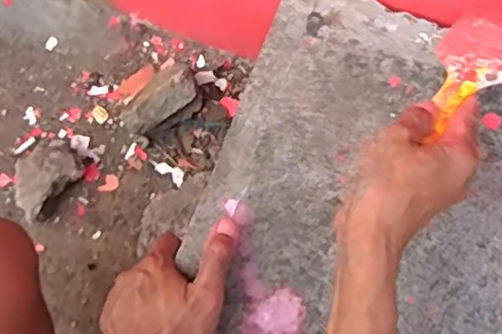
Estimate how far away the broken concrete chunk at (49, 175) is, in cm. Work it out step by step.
Opposite edges: (70, 142), (15, 205)
Physical size ≈ 9.3 cm
Size in pixels = √((70 - 15)² + (205 - 142)²) = 84 px
Focal length ≈ 660 px
Depth = focal length · physical size / size in pixels = 660 · 9.3 / 84 = 73.1 cm
